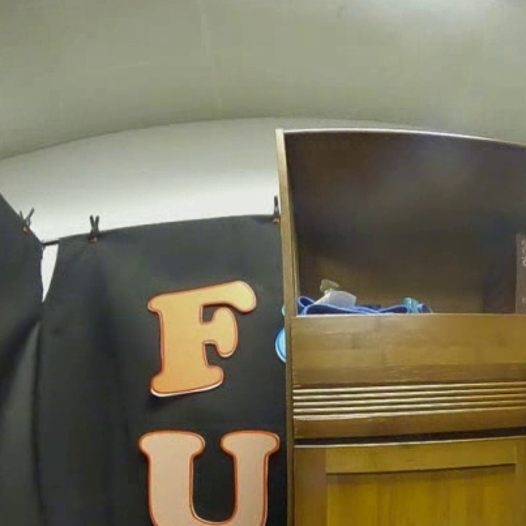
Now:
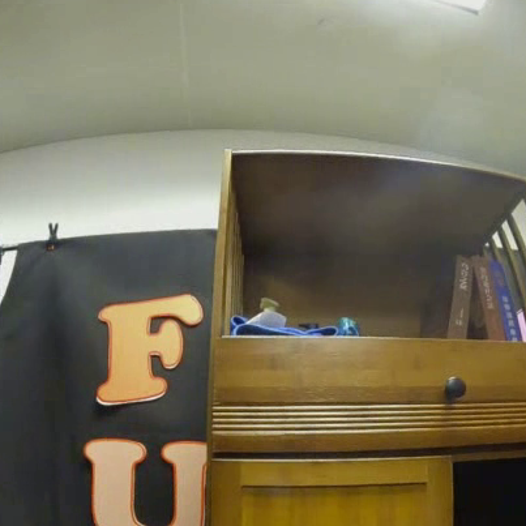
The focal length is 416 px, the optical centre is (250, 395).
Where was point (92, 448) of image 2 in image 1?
[147, 442]
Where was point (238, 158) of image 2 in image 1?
[290, 137]
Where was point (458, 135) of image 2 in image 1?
[492, 115]
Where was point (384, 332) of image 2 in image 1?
[457, 309]
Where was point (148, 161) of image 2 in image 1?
[184, 153]
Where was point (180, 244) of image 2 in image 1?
[227, 231]
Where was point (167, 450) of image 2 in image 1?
[227, 441]
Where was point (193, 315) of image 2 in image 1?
[247, 301]
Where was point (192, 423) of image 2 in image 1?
[253, 412]
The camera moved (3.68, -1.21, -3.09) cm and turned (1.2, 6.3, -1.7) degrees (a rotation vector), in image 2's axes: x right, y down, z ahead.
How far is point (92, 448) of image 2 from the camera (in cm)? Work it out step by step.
Same point in image 1: (147, 442)
Lens distortion: too large to triangulate
Depth by eye ≈ 94.5 cm
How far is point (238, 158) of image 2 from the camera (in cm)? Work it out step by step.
Same point in image 1: (290, 137)
Lens distortion: too large to triangulate
Depth by eye ≈ 67.2 cm
